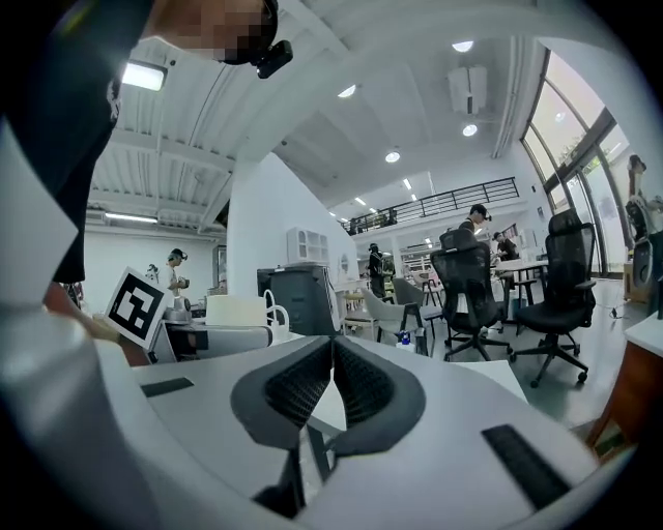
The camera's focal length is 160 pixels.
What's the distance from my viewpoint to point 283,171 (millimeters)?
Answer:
3336 mm from the camera.
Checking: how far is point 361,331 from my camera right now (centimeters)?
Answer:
Point 361,331 sits about 224.6 cm away.
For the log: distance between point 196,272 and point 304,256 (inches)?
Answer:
Looks like 126.0 in.
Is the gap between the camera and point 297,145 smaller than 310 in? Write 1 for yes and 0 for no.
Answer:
1
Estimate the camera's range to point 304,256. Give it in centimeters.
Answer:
The camera is 300.1 cm from point 304,256.
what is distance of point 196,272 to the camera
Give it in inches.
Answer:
136.9 in, roughly.
